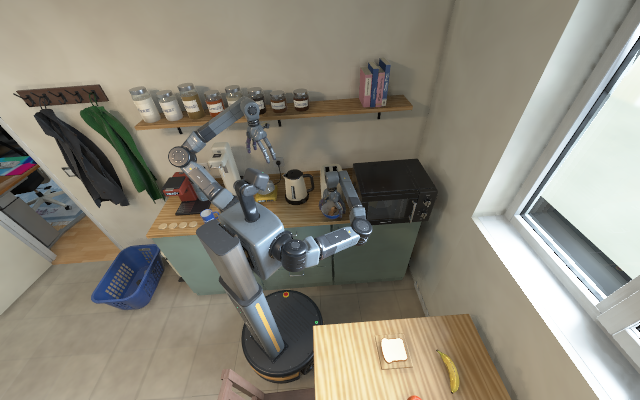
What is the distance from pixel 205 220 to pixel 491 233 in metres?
1.687

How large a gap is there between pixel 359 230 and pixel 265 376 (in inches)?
49.82

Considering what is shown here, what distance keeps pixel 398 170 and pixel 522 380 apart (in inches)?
46.12

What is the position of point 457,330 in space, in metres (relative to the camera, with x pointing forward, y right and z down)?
(1.280, 0.703, 0.668)

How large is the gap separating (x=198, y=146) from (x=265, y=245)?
638mm

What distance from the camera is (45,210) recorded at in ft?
10.979

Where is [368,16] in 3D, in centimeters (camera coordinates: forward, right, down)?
(137.9, 26.7, -101.1)

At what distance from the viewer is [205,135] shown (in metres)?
1.266

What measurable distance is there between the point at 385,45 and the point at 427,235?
1.347 metres

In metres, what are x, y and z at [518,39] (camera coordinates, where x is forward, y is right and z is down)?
(0.966, 0.766, -0.620)

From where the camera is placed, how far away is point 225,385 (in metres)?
1.018

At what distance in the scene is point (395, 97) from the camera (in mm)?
1639

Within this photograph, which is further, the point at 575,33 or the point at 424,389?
the point at 424,389

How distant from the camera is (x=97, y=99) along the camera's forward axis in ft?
5.123

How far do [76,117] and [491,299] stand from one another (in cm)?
270.6

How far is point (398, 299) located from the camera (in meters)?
2.184

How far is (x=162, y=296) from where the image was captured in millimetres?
2327

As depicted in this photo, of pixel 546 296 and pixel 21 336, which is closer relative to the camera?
pixel 546 296

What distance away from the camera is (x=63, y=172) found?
1.929 m

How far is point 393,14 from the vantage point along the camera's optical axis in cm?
137.9

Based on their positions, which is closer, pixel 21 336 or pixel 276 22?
pixel 276 22

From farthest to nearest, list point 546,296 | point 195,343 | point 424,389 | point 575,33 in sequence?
point 195,343, point 424,389, point 546,296, point 575,33

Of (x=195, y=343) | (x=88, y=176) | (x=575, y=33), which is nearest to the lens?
(x=575, y=33)
